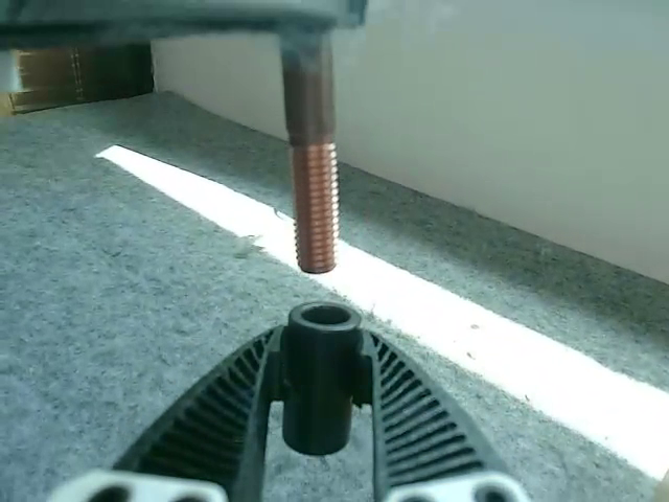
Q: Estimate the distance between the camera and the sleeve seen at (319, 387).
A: Looks like 0.118 meters.
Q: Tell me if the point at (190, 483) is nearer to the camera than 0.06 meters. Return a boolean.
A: false
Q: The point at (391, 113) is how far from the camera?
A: I'd say 0.508 meters.
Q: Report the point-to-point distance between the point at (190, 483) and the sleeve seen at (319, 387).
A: The distance is about 0.048 meters.
